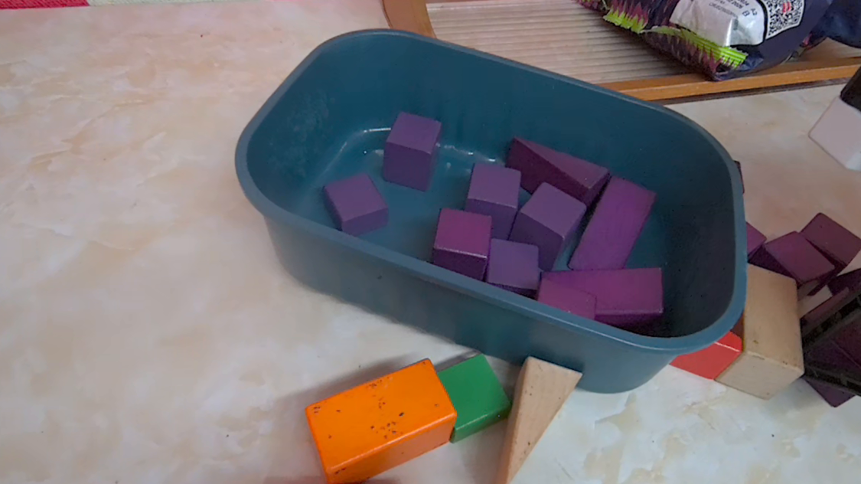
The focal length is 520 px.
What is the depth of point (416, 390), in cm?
22.4
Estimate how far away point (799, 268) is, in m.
0.288
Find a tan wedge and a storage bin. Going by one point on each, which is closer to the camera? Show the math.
Tan wedge: pixel (532, 420), depth: about 22.0 cm
Storage bin: pixel (260, 165), depth: about 25.8 cm
Comparison: 22.0 < 25.8
Answer: tan wedge
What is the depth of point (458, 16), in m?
0.463
